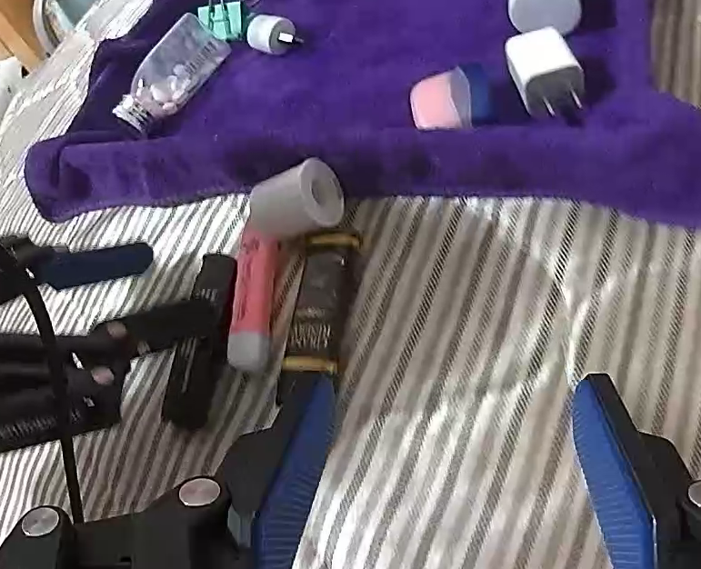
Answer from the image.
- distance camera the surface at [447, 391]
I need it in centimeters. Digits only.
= 19.6
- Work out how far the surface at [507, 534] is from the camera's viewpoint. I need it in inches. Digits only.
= 6.5
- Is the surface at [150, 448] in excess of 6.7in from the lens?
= yes
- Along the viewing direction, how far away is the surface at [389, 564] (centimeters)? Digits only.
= 17.5
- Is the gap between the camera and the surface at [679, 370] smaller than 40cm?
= yes
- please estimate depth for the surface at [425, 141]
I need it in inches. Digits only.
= 8.1
